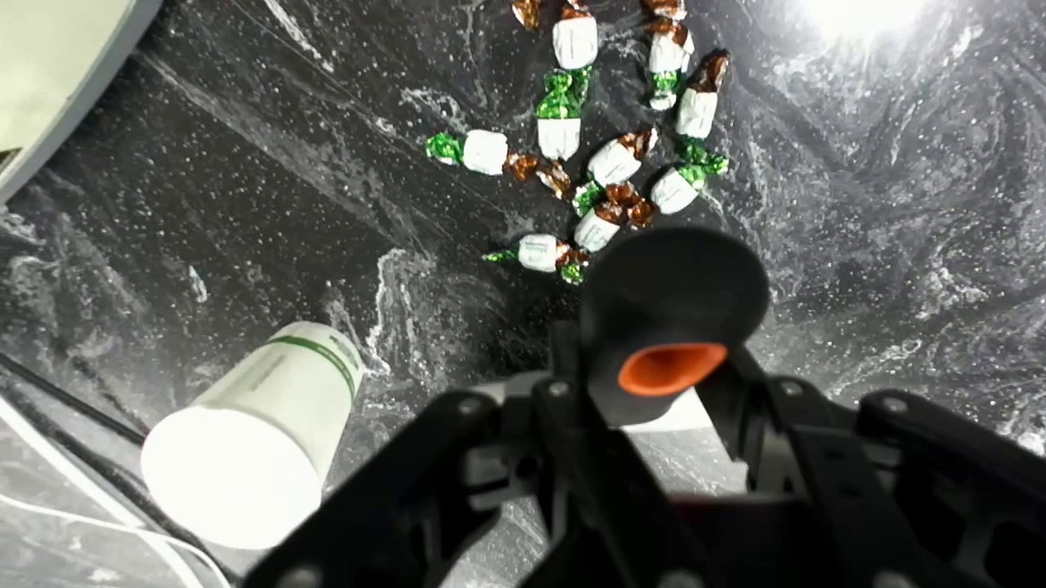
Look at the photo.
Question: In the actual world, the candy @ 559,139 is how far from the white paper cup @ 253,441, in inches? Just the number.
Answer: 8.1

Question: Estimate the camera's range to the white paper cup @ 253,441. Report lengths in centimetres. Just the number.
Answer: 28.0

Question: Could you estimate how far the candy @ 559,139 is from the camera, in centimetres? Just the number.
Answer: 30.0

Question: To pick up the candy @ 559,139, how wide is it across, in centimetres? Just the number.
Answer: 2.2

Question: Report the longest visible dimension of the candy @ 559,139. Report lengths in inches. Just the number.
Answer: 1.7

